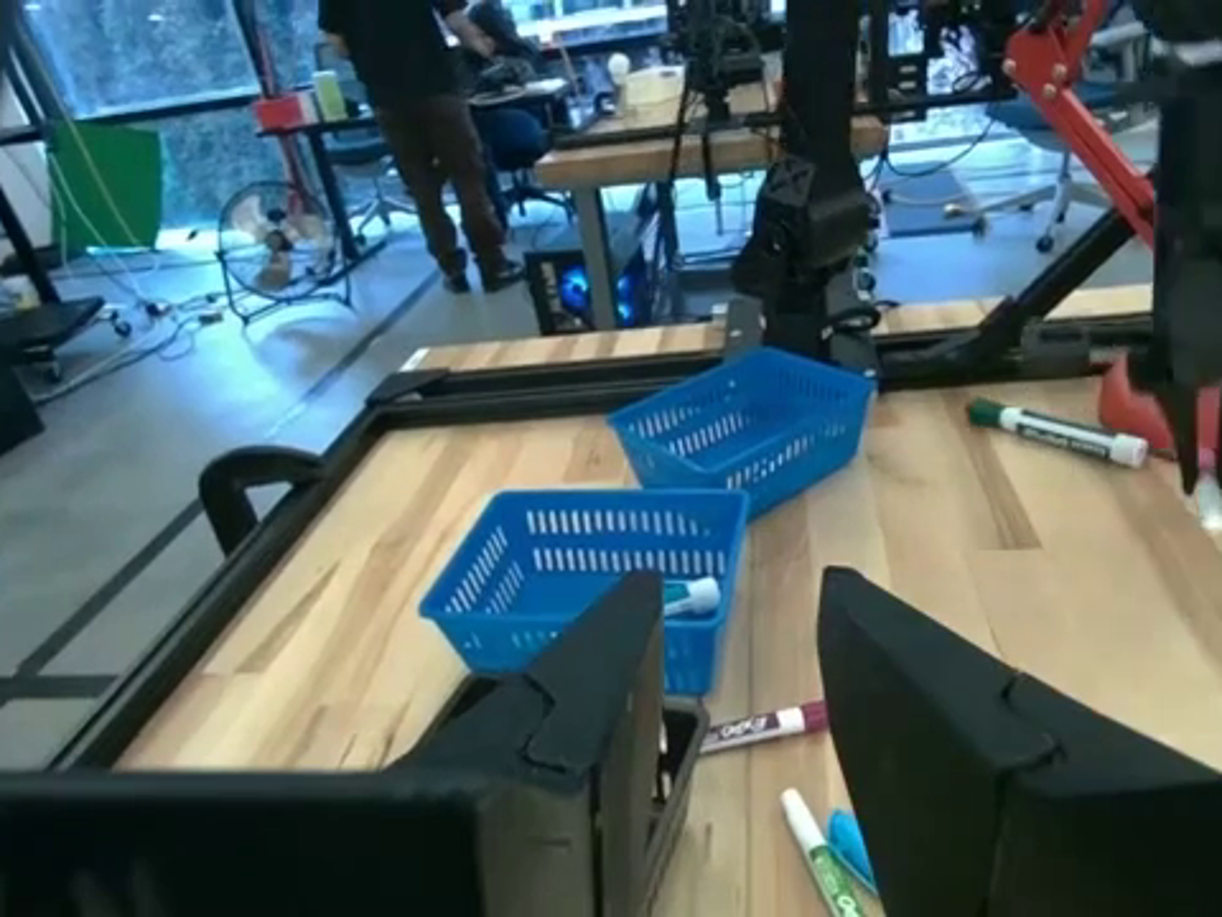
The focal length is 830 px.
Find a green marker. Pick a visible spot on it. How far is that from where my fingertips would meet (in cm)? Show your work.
Where the fingertips would meet: pixel (746, 611), depth ≈ 11.0 cm
Green marker: pixel (1090, 441), depth ≈ 53.8 cm
Forward = object depth - fingertip depth = 53.8 - 11.0 = 42.8 cm
Right of the fingertips ≈ 26.6 cm
Down from the fingertips ≈ -3.5 cm
Straight-line distance = √(forward² + right² + down²) = √(42.8² + 26.6² + (-3.5)²) = 50.5 cm
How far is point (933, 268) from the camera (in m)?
3.47
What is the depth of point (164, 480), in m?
2.74
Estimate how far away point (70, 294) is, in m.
4.52
